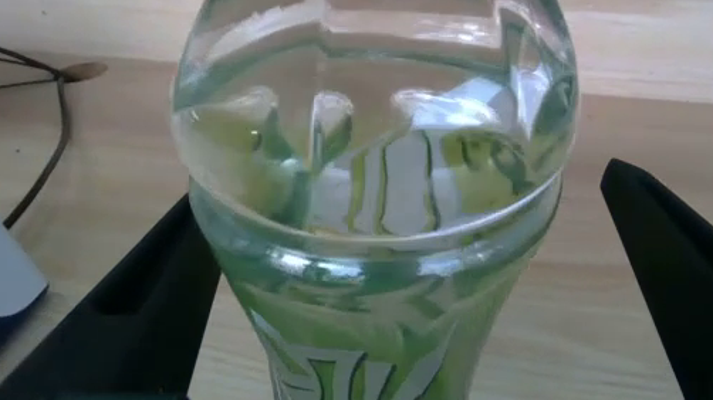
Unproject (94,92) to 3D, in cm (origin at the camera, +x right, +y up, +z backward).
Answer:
(-24.0, 9.9, -44.6)

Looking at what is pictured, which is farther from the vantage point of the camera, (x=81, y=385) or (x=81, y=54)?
(x=81, y=54)

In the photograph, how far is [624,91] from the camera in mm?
375

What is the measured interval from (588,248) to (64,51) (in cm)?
54.3

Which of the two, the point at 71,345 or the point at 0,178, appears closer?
the point at 71,345

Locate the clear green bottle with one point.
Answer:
(379, 224)

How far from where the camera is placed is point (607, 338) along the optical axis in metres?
0.215

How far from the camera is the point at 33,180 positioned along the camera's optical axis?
1.126 ft

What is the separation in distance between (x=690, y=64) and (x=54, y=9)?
588 mm

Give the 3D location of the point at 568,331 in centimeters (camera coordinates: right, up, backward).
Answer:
(10.3, -6.4, -21.9)

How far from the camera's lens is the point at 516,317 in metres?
0.228

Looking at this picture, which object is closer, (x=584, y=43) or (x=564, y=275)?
(x=564, y=275)

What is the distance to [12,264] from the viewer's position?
0.767 feet

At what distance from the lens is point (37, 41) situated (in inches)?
20.32

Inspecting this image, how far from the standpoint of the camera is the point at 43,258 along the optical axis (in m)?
0.284

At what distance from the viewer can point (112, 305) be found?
0.081 metres

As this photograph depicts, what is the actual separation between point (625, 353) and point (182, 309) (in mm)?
205

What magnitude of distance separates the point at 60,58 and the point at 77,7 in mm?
61
